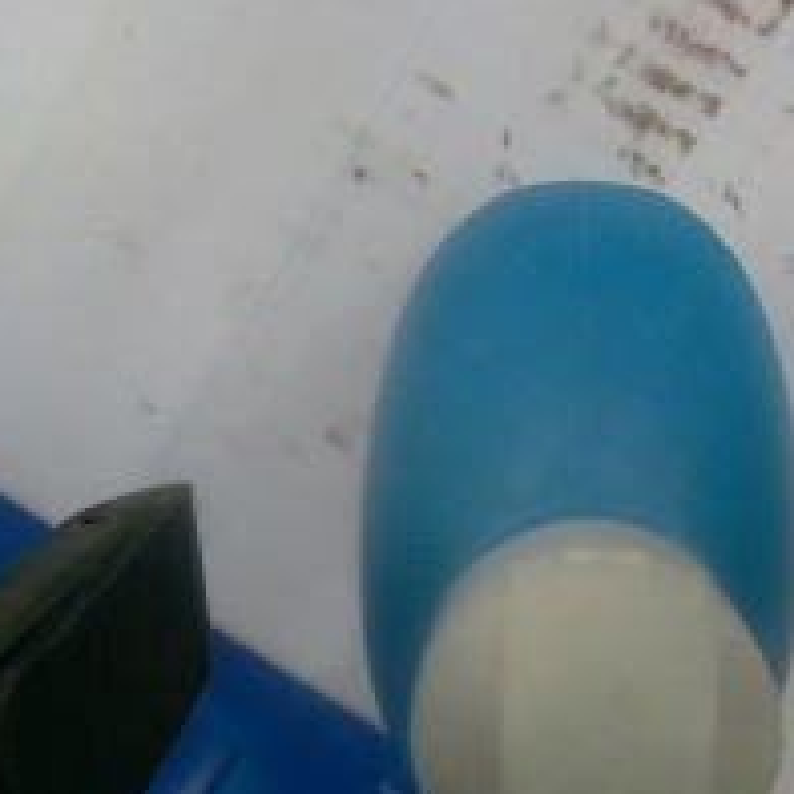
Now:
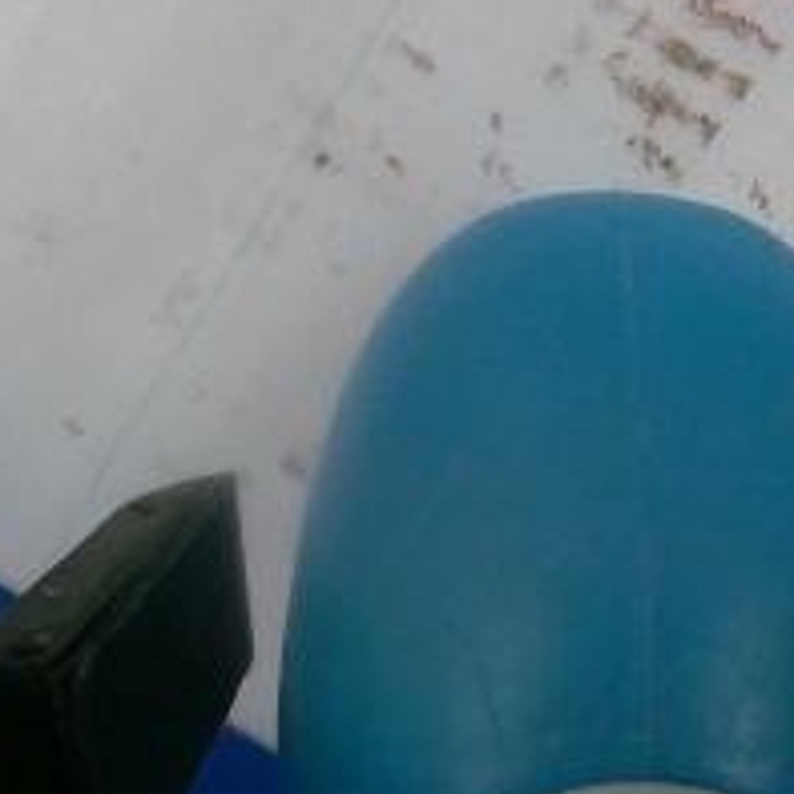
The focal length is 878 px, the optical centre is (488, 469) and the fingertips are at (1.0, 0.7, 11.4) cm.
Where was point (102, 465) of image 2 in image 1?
[172, 439]
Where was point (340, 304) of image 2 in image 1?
[376, 297]
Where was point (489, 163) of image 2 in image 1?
[501, 174]
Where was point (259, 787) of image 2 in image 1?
[319, 735]
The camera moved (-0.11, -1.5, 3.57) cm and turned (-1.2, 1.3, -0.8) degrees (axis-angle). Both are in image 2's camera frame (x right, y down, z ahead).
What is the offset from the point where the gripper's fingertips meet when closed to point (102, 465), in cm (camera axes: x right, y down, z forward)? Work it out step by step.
Same point in image 1: (172, 439)
Lens distortion: small
Corrected for the turn = (172, 439) rotated by (1.2, -1.3, 0.8) degrees = (150, 416)
Shift in y = 416 - 465 = -49 px
Pixels from centre = 416 - 469 = -53 px
Depth = (focal length × move down - pixels from centre × move ahead) / shift = (878 × (-1.5) - (-53) × 3.57) / (-49) = (-1317 - (-189.21)) / (-49) = -1127.79 / (-49) = 23.0 cm
Right of the camera = (x - centre x) × depth / focal length = (102 - 488) × 23.0 / 878 = -10.1 cm
Down from the camera = (y - centre y) × depth / focal length = (465 - 469) × 23.0 / 878 = -0.1 cm
From the fingertips = (right, down, depth) - fingertips = (-10.1, -0.1, 23.0) - (1.0, 0.7, 11.4) = (-11.1, -0.8, 11.6) cm
Between the fingers? no
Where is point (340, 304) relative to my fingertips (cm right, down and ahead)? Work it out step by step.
Same point in image 1: (376, 297)
Lens distortion: small
Corrected for the turn = (376, 297) rotated by (1.2, -1.3, 0.8) degrees = (358, 276)
Shift in y = 276 - 304 = -28 px
Pixels from centre = 276 - 469 = -193 px
Depth = (focal length × move down - pixels from centre × move ahead) / shift = (878 × (-1.5) - (-193) × 3.57) / (-28) = (-1317 - (-689.01)) / (-28) = -627.99 / (-28) = 22.4 cm
Right of the camera = (x - centre x) × depth / focal length = (340 - 488) × 22.4 / 878 = -3.8 cm
Down from the camera = (y - centre y) × depth / focal length = (304 - 469) × 22.4 / 878 = -4.2 cm
From the fingertips = (right, down, depth) - fingertips = (-3.8, -4.2, 22.4) - (1.0, 0.7, 11.4) = (-4.8, -4.9, 11.0) cm
Between the fingers? no
